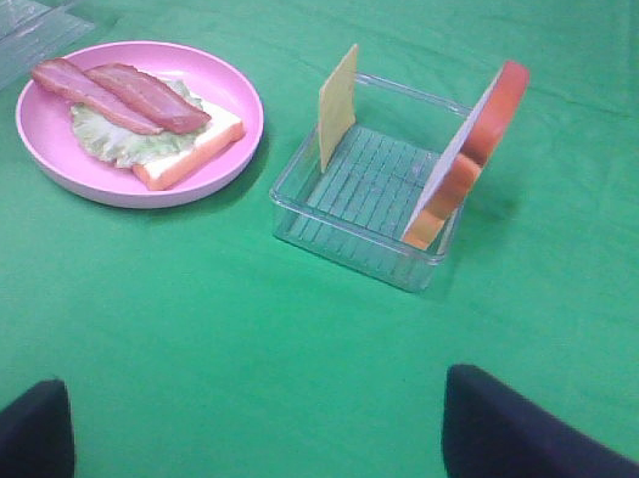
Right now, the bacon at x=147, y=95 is 44.8 centimeters from the gripper tips.
